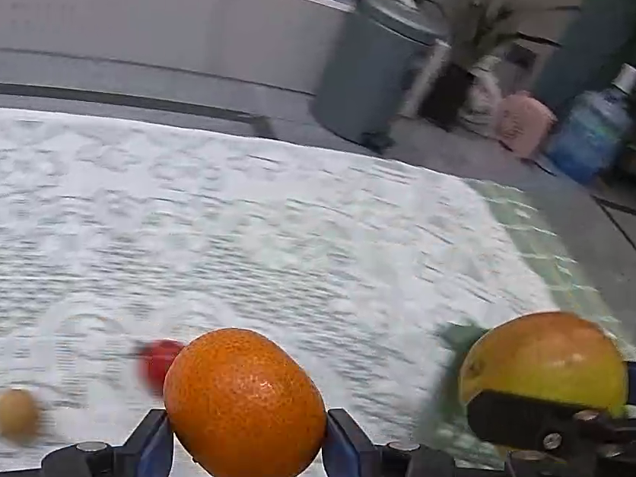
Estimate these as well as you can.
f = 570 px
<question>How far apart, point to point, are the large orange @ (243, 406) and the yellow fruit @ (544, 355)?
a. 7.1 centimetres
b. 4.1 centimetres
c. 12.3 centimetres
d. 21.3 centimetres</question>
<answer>c.</answer>
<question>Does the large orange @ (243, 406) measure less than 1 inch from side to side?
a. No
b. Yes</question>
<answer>a.</answer>
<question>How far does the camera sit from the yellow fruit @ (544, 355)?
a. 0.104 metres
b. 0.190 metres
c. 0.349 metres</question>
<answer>b.</answer>
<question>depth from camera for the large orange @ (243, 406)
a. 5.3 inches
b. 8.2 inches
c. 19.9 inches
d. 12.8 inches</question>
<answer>a.</answer>
